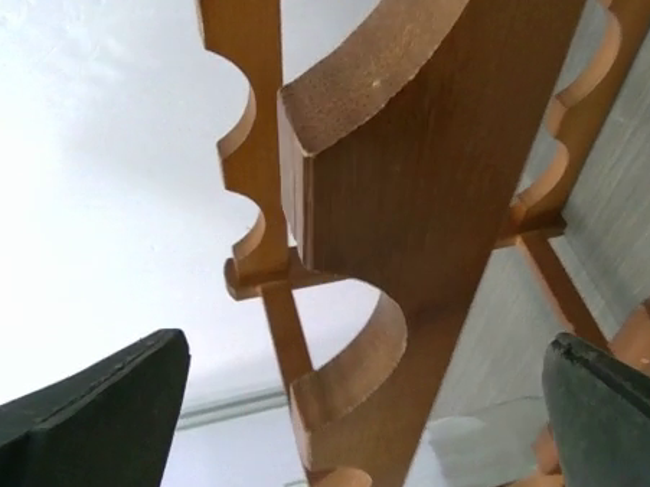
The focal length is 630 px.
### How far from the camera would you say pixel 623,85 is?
Close to 39.3 cm.

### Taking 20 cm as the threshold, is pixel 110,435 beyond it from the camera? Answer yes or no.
No.

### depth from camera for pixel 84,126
51.8 cm, roughly.

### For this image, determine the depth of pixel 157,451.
That's 13.2 cm.

